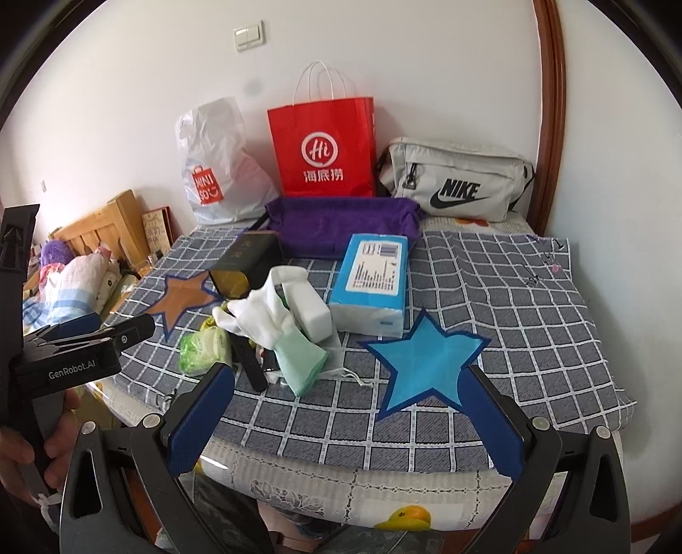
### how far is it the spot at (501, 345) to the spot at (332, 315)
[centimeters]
Approximately 22 centimeters.

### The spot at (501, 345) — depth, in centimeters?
Approximately 29 centimeters.

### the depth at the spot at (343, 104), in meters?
Approximately 0.46 meters.

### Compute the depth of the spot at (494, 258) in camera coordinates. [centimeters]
Approximately 44 centimeters.

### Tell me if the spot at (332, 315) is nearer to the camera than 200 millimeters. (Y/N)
N.

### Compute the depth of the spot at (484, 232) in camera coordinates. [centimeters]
Approximately 51 centimeters.

